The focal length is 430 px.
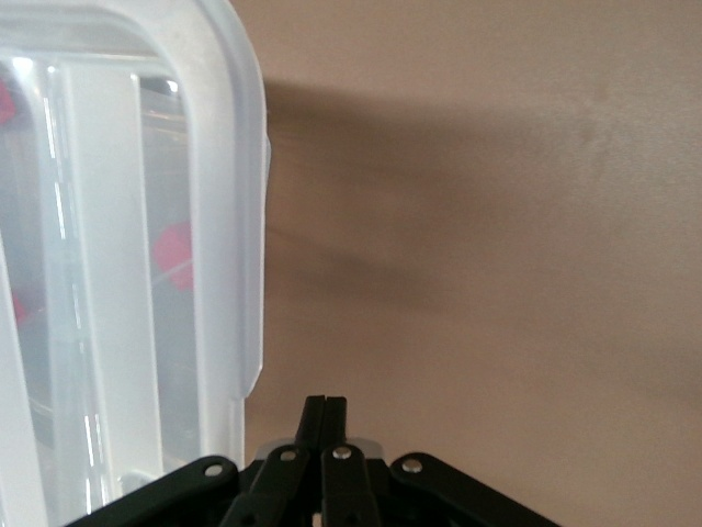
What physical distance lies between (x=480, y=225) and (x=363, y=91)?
110mm

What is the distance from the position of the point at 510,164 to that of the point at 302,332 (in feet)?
0.611

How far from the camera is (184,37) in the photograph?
0.128 m

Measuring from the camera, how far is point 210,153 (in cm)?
13.9

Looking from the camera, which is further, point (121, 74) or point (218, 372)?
point (121, 74)

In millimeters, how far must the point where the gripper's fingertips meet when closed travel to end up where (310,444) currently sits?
38

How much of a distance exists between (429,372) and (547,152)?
16.1 centimetres

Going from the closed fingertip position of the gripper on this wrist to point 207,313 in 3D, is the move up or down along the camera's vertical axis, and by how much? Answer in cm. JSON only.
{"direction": "up", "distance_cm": 4.2}

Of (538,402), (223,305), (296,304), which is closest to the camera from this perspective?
(223,305)

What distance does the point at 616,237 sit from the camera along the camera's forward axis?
23.7 cm

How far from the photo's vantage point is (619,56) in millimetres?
216

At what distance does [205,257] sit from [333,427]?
7.4 cm

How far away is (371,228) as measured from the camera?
0.933 feet

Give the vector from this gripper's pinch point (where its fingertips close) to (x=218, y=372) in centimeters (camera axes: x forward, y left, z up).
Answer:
(0.3, 4.2, 1.7)

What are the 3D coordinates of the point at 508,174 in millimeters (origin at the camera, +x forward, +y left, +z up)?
(248, -91, 53)

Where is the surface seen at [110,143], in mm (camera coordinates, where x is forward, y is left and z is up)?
(255, 148, 74)

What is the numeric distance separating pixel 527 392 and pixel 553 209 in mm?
120

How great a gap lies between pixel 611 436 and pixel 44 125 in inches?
15.76

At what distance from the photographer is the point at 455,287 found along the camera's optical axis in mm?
276

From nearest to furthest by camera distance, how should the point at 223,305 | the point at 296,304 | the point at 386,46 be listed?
the point at 223,305
the point at 386,46
the point at 296,304

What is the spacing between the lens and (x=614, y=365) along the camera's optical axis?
25.5cm

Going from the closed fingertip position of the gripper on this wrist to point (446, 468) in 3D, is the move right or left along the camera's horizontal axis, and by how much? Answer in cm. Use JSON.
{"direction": "right", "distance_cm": 3.5}

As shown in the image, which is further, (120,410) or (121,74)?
(120,410)

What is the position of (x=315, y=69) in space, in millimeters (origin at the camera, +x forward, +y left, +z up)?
(269, 24, 124)

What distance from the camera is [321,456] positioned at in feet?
0.390

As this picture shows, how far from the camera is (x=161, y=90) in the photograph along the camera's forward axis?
0.777ft
